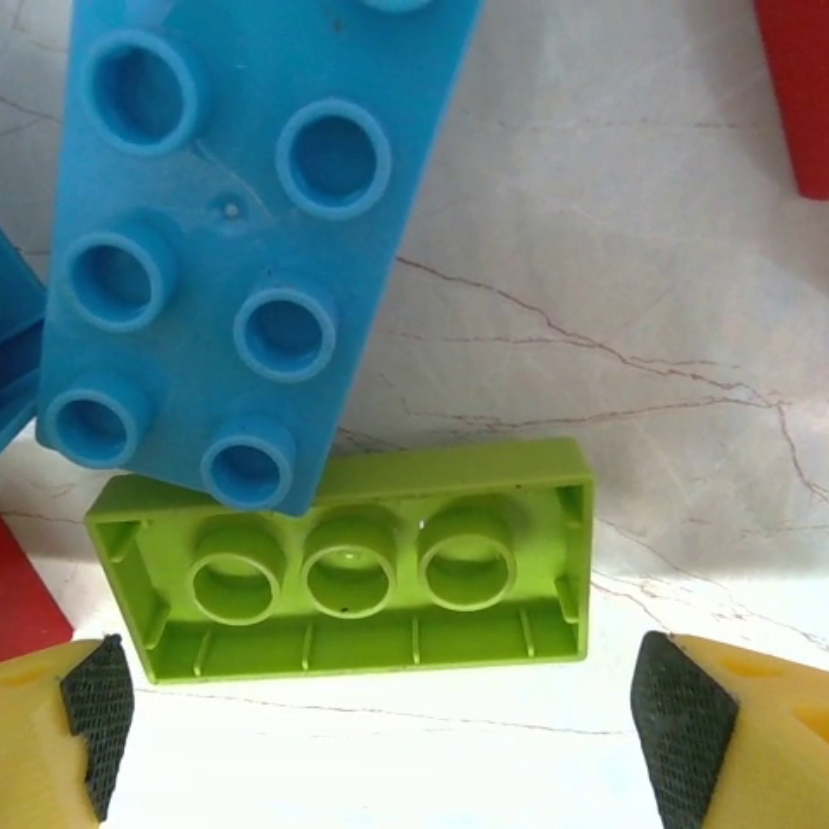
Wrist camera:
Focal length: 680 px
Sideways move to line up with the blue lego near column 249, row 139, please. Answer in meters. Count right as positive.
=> -0.012
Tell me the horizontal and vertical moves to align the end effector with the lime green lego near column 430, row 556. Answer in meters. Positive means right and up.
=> [+0.007, +0.015]
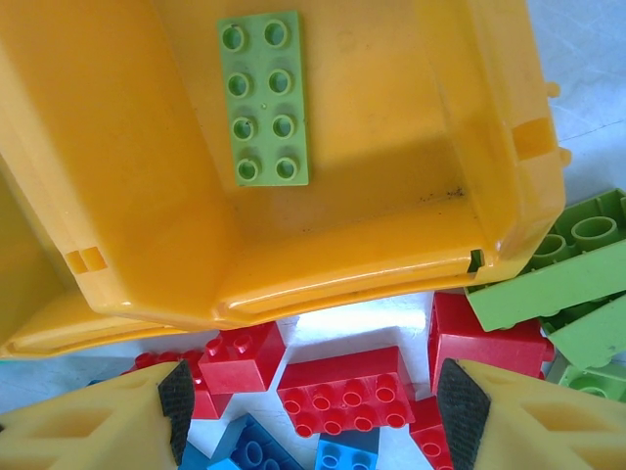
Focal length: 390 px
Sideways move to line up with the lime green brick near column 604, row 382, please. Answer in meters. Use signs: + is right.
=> +0.125
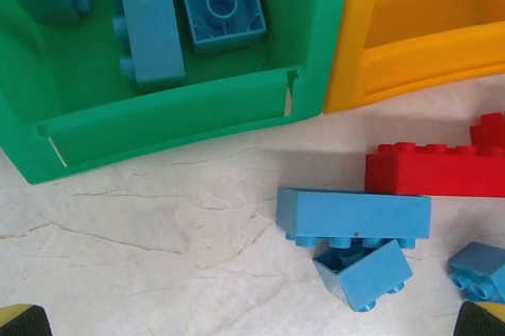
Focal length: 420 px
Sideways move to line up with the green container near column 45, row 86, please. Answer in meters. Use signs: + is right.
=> -0.085
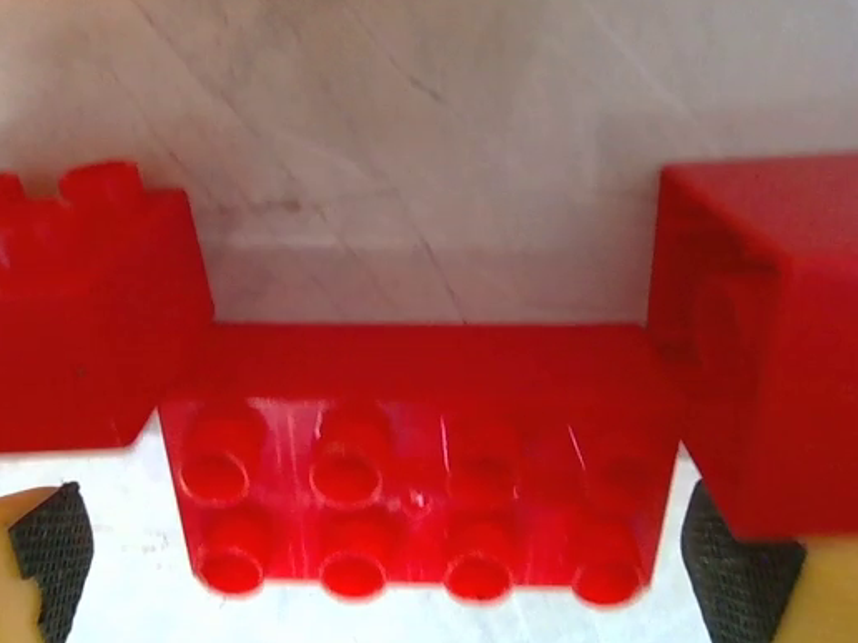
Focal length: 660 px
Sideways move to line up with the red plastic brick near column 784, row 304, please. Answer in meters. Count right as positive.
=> +0.034
